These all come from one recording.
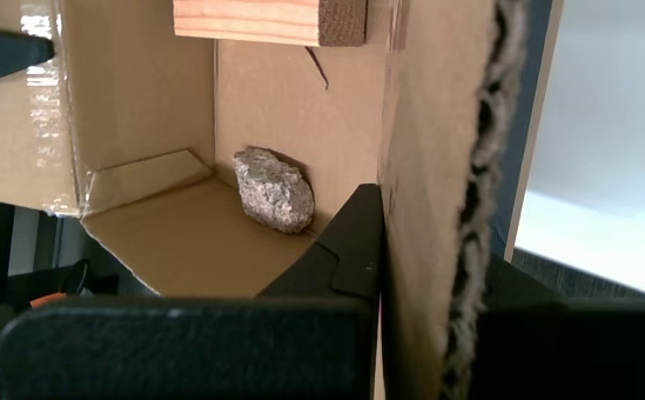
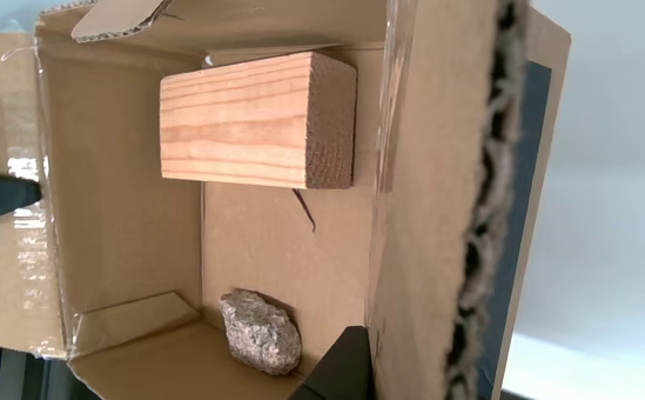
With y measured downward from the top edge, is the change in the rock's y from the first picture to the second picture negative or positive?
positive
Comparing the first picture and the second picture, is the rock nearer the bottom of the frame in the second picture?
yes
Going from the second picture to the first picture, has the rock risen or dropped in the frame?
risen
